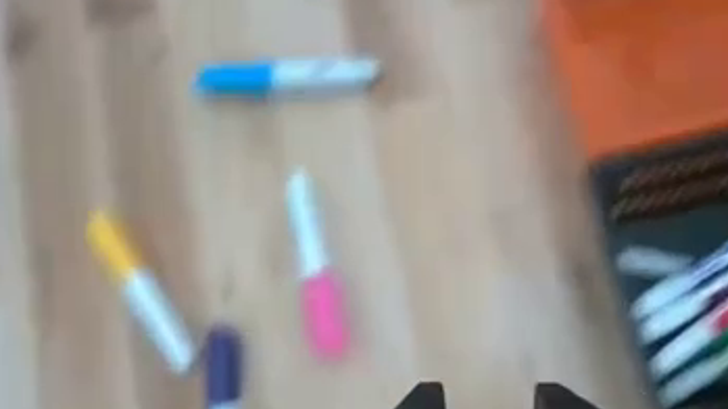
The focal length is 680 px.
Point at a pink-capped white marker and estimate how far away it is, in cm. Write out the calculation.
Position in the image: (322, 293)
Endpoints: (298, 169), (331, 358)
Apparent size = √((331 − 298)² + (358 − 169)²) = 192 px
Real size ≈ 9.2 cm
Depth = focal length × real size ÷ apparent size = 680 × 9.2 ÷ 192 = 32.6 cm
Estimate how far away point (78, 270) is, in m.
0.32
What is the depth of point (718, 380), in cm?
28.7
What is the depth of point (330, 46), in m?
0.34
